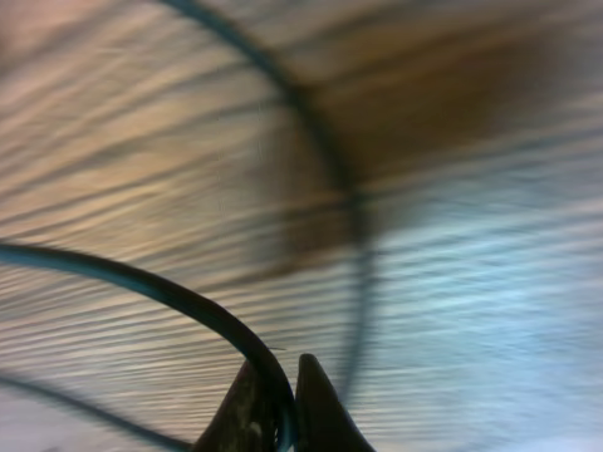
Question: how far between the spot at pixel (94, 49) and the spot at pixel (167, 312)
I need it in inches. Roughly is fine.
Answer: roughly 3 inches

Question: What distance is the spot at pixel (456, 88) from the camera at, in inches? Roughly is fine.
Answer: roughly 3 inches

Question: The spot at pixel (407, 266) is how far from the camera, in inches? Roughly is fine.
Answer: roughly 4 inches

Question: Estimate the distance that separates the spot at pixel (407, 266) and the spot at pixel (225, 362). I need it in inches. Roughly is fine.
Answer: roughly 3 inches

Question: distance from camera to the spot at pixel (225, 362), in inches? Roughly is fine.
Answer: roughly 6 inches

